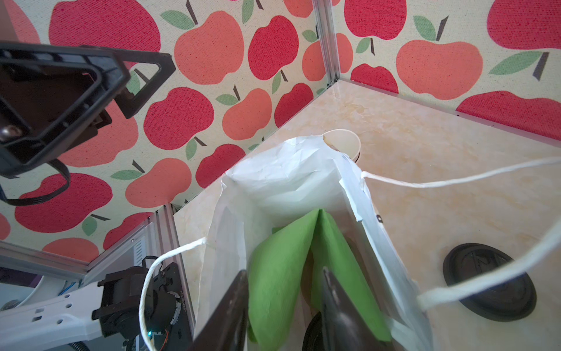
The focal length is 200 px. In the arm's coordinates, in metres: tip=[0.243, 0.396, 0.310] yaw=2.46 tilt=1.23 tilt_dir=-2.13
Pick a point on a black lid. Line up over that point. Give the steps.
Black lid: at (505, 302)
Going straight down, the gripper lands at: (347, 338)
Error right in the image ≈ 0.201 m
Error up in the image ≈ 0.027 m
Image right, in the arm's axes = (cos(yaw), sin(yaw)) = (cos(2.46), sin(2.46)) = (-0.777, 0.630)
Image up, in the arm's axes = (-sin(yaw), cos(yaw)) = (-0.630, -0.777)
Move = error right * image right + error up * image up = 0.201 * (-0.777, 0.630) + 0.027 * (-0.630, -0.777) = (-0.173, 0.106) m
Target = tip + move = (0.243, 0.396) + (-0.173, 0.106) = (0.070, 0.502) m
Length of the move = sqrt((-0.173)^2 + 0.106^2) = 0.203 m
Already lined up (within 0.02 m)? 0.203 >= 0.02, so no
